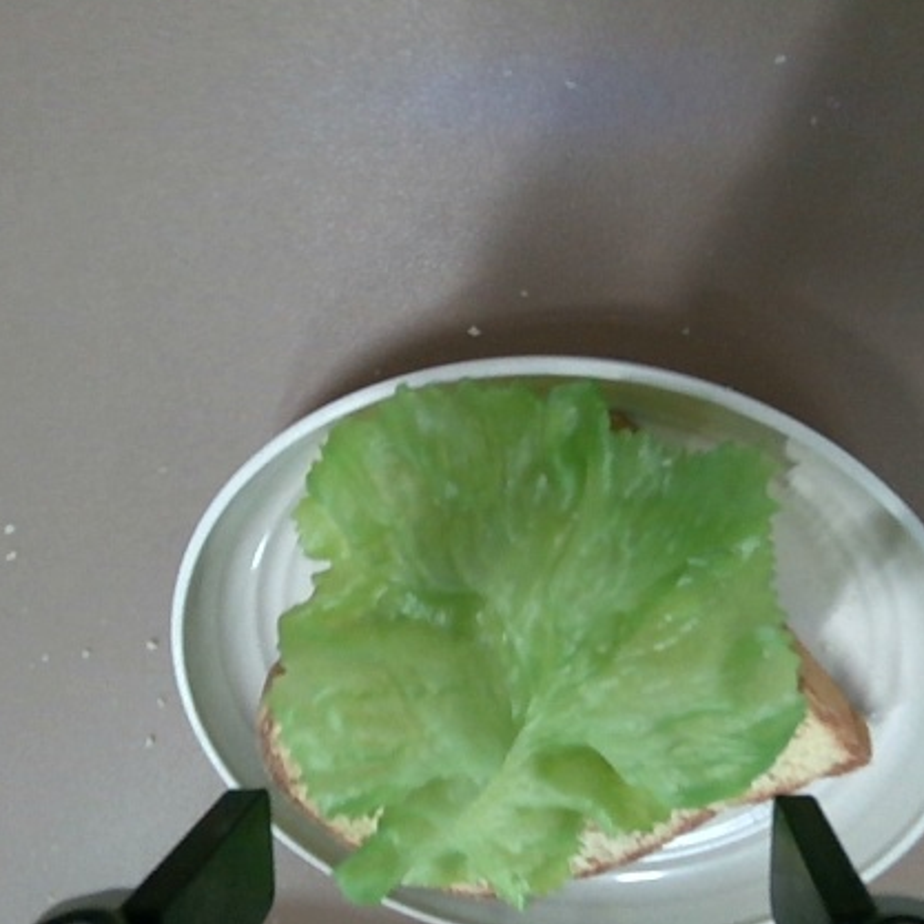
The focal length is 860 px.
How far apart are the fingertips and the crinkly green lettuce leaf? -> 3.9 centimetres.
